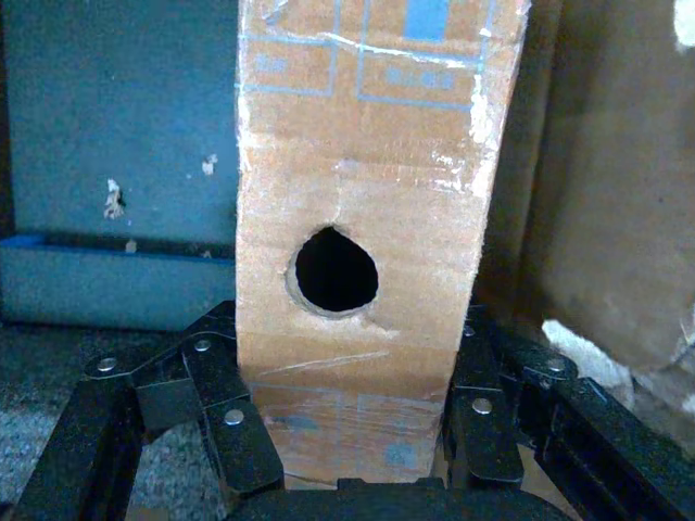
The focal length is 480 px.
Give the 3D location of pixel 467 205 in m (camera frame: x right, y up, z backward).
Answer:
(0.023, 0.011, -0.092)

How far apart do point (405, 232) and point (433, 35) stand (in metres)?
0.036

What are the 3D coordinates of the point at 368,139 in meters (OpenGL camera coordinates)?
(0.004, 0.023, -0.089)

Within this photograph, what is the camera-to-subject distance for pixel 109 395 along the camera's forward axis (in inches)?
3.70

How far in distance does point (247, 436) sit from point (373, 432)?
3.9 cm

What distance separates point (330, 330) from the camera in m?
0.104

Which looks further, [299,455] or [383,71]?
[299,455]

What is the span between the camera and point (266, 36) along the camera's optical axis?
8.4 cm

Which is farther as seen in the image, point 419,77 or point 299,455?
point 299,455

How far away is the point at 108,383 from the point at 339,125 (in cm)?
7.1

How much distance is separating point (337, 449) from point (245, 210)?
0.063 meters

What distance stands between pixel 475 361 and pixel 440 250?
0.032 m

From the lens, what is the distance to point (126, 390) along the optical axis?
0.321 ft

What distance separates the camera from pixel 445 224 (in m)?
0.094

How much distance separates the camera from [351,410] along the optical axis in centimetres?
11.1

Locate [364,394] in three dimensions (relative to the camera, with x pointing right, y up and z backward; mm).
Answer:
(4, -31, -110)

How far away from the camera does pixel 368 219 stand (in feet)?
0.309

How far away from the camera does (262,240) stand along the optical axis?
0.320ft

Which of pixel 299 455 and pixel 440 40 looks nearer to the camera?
pixel 440 40

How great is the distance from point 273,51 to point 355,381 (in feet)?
0.233

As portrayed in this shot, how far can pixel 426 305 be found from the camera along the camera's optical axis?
0.329 feet
